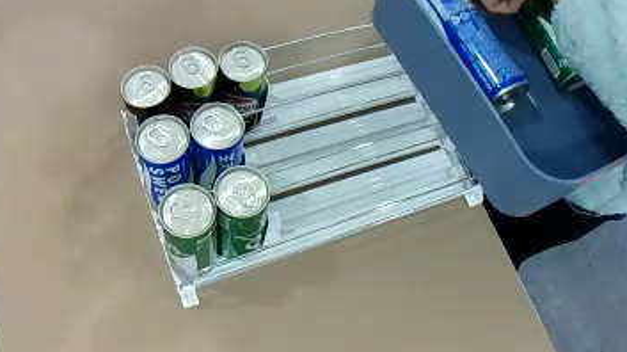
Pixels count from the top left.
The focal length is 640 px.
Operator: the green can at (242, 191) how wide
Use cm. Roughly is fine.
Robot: 5
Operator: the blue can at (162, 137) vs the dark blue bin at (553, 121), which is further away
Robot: dark blue bin
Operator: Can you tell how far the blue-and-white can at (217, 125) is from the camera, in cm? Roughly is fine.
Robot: 59
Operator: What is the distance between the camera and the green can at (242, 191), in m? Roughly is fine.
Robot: 0.57
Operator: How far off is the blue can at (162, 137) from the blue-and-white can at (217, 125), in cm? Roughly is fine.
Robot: 5
